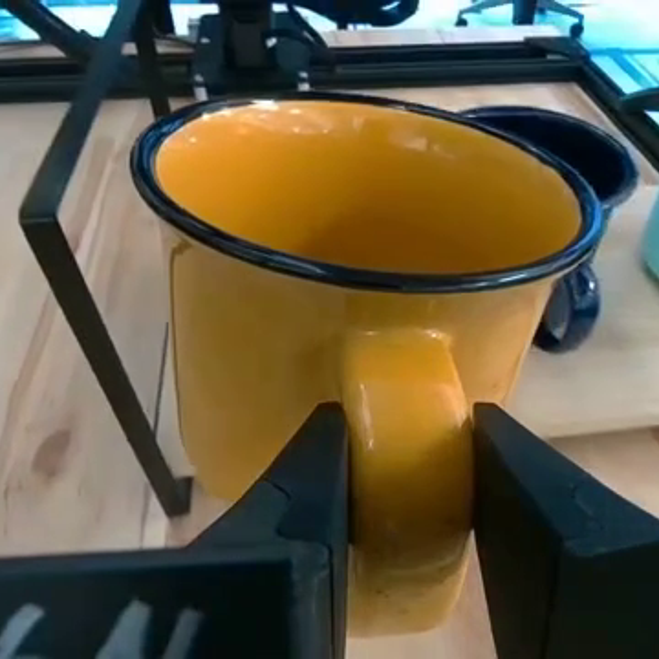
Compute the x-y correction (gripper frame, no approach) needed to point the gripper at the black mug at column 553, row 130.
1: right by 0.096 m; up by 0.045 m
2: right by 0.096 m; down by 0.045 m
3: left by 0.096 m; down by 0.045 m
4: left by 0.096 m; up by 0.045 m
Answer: 1: right by 0.096 m; up by 0.045 m
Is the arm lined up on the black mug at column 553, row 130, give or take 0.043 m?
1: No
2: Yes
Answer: 1: No
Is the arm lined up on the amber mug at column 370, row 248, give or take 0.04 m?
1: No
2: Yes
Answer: 2: Yes
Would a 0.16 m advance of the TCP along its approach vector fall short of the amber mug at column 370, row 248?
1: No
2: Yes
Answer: 1: No
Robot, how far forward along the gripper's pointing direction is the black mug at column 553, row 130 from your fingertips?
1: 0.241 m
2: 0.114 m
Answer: 1: 0.241 m
